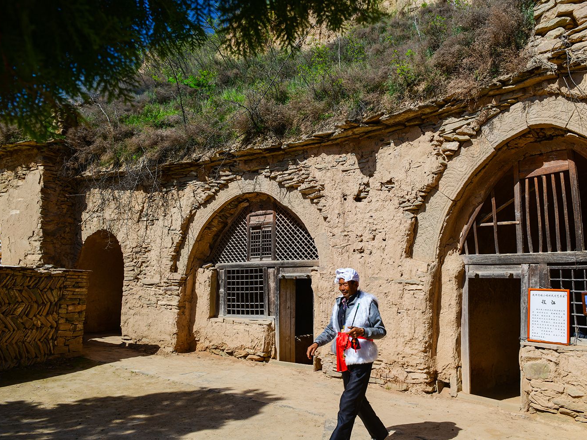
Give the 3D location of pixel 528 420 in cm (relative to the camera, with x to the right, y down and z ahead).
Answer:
(272, 232, 525)

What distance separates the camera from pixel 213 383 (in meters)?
6.96

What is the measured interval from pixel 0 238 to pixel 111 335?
11.6 feet

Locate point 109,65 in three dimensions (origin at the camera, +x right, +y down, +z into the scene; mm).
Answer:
(-1101, -926, 2782)

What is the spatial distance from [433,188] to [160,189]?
19.5 ft

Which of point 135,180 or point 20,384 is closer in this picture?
point 20,384

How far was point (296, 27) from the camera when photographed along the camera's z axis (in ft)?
11.4

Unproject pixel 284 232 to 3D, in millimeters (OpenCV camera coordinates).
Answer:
(-174, 240, 8773)

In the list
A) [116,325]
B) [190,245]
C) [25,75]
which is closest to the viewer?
[25,75]

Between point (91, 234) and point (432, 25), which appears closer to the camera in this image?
point (432, 25)

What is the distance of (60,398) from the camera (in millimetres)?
6073

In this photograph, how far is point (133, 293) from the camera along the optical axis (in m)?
10.1

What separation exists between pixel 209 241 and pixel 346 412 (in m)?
6.47

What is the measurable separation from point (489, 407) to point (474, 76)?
171 inches

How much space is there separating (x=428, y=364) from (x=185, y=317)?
17.1 feet

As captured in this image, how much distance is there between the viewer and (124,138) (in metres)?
11.1

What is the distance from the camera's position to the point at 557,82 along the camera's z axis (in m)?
5.49

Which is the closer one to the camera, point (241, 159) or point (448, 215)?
point (448, 215)

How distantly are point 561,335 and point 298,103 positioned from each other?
5.71 meters

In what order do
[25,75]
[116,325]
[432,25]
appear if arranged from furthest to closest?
[116,325] > [432,25] > [25,75]

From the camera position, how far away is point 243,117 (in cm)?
893

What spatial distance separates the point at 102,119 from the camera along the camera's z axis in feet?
38.1

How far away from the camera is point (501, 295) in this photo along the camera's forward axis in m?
7.91
